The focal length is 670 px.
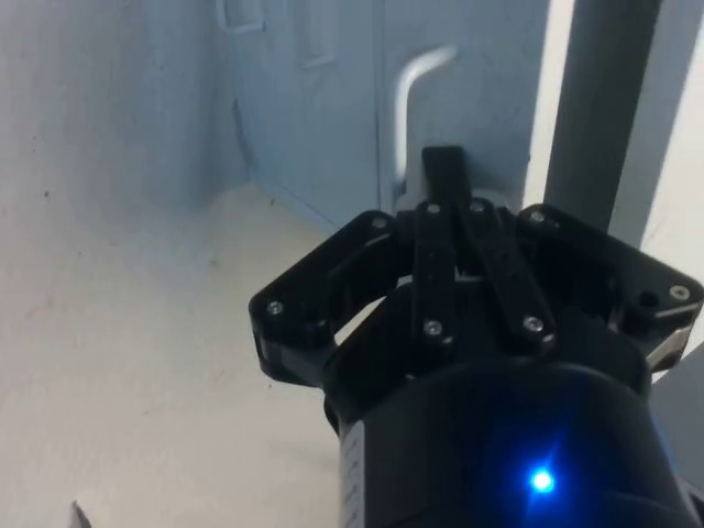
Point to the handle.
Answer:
(402, 116)

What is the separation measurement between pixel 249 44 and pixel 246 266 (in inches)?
8.57

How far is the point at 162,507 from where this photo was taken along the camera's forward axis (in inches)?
27.47

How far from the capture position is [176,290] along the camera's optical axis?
0.576m

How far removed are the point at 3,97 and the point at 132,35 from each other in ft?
0.298

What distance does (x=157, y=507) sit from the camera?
27.32 inches

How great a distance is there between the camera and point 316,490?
0.871m

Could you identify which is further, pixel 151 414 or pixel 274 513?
pixel 274 513

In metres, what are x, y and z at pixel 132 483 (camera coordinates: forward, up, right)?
(0.655, -0.202, -0.215)

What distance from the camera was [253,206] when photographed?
58.3 cm

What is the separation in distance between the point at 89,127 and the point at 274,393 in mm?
360

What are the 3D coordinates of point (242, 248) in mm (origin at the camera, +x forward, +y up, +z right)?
(597, 25, -100)

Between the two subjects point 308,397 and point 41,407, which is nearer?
point 41,407

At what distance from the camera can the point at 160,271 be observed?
0.555 metres

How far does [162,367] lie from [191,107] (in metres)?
0.241

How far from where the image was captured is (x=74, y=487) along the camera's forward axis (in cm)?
61.2

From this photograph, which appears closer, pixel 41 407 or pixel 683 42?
pixel 683 42

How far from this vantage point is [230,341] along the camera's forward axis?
645 mm
